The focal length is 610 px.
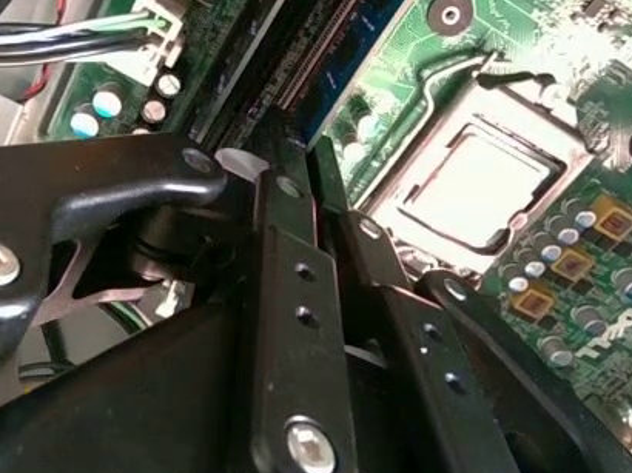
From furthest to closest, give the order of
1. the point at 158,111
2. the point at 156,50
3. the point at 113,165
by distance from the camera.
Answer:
the point at 158,111 → the point at 156,50 → the point at 113,165

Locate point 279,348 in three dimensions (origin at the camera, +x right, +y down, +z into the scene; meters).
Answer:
(-0.005, 0.015, 0.081)

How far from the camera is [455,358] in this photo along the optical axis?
9.8 cm

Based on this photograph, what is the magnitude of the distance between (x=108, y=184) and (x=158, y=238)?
0.018m

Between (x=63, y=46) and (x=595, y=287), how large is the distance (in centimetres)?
18.6

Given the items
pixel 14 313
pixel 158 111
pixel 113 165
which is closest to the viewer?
pixel 14 313

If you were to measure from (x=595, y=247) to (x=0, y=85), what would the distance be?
0.643ft

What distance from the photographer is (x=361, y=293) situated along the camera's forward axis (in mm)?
113

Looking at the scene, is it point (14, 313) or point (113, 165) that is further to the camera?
point (113, 165)

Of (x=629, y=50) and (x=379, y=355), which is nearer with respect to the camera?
(x=379, y=355)

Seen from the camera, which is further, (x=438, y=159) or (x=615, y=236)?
(x=615, y=236)

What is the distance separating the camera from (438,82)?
171 millimetres

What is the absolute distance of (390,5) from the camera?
14.1 centimetres

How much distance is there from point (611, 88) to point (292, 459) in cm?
15.4

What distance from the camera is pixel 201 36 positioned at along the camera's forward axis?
15.3 cm

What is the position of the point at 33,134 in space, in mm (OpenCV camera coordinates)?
(-89, -32, 181)

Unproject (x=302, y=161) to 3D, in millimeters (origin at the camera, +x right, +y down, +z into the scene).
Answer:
(-3, -18, 143)

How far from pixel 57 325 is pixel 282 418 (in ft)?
0.599

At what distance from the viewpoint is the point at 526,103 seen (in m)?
0.175

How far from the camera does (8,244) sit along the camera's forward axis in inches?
2.86

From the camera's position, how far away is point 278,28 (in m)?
0.151

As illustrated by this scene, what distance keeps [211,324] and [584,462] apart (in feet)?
0.188

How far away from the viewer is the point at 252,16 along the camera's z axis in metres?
0.146
